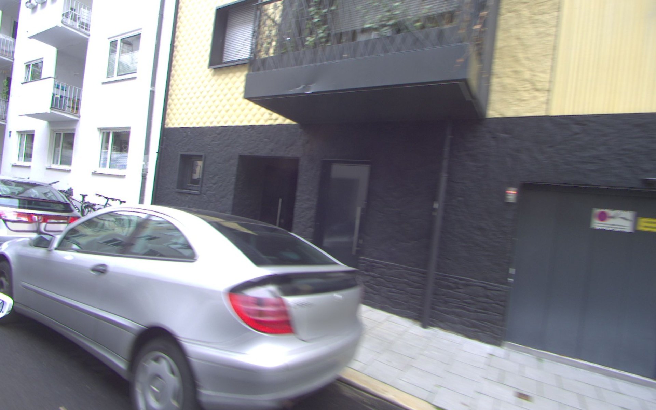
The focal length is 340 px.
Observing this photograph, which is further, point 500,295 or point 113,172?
point 113,172

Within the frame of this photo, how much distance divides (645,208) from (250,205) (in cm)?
673

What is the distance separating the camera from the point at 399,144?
17.8ft

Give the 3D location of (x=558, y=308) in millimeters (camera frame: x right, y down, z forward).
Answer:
(3097, 1228, 4561)

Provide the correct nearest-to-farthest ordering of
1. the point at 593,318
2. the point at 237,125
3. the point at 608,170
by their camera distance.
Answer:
the point at 608,170, the point at 593,318, the point at 237,125

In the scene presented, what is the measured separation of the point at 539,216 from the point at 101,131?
12.0 m

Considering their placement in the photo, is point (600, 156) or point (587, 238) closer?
point (600, 156)

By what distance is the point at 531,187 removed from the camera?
185 inches

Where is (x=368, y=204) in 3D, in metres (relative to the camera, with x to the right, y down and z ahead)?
(0.65, -0.16, 5.68)

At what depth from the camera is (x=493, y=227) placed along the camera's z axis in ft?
15.1

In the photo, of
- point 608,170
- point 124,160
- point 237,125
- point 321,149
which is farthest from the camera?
point 124,160

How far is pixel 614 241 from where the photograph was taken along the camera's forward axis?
432 centimetres

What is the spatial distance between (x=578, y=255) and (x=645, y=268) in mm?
680

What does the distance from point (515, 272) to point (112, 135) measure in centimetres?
1123

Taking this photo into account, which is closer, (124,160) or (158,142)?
(158,142)

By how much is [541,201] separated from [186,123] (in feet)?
25.1

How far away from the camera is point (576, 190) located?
442cm

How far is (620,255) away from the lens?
14.0ft

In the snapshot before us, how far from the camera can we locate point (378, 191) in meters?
5.57

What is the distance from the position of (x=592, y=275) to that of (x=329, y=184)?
162 inches

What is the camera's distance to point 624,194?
4192 mm

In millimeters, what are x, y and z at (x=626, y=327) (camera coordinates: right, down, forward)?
(3710, 1356, 4210)

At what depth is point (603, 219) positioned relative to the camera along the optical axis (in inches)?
174
